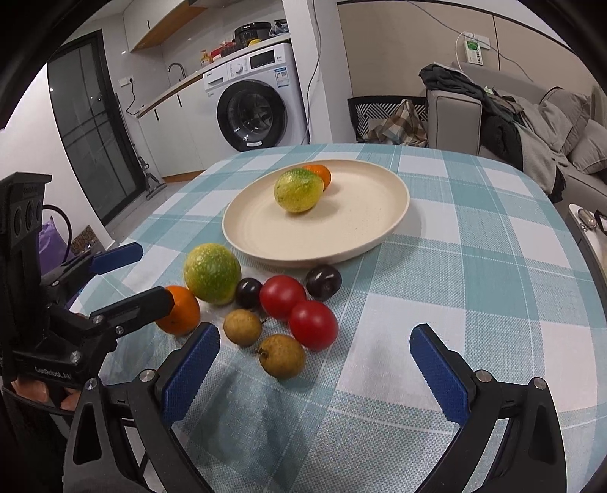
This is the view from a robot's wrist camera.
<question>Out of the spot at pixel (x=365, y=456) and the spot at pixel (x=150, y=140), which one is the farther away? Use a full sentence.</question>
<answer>Looking at the spot at pixel (x=365, y=456) and the spot at pixel (x=150, y=140), the one further back is the spot at pixel (x=150, y=140).</answer>
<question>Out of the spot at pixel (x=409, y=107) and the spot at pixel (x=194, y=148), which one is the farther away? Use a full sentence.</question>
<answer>Looking at the spot at pixel (x=409, y=107) and the spot at pixel (x=194, y=148), the one further back is the spot at pixel (x=194, y=148).</answer>
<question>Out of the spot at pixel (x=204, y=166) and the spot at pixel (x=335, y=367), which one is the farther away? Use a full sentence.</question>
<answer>Looking at the spot at pixel (x=204, y=166) and the spot at pixel (x=335, y=367), the one further back is the spot at pixel (x=204, y=166).</answer>
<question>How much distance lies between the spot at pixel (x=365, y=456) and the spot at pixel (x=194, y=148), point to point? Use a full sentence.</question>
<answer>The 3D distance between the spot at pixel (x=365, y=456) and the spot at pixel (x=194, y=148) comes to 200.6 centimetres.</answer>
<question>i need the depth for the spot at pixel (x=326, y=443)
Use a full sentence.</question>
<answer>The estimated depth of the spot at pixel (x=326, y=443) from the camera is 10.0 centimetres.</answer>
